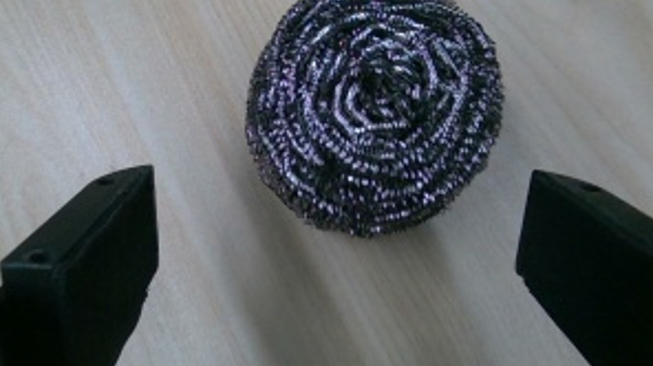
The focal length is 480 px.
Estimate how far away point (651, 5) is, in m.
0.139
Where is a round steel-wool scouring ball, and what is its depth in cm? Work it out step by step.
Location: (373, 113)
Endpoints: (250, 86), (497, 134)
Size in the image = √((497 − 250)² + (134 − 86)²) = 252 px
Real size ≈ 5.5 cm
Depth = focal length × real size / size in the image = 480 × 5.5 / 252 = 10.5 cm
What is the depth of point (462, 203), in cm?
13.3
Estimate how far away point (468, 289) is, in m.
0.128
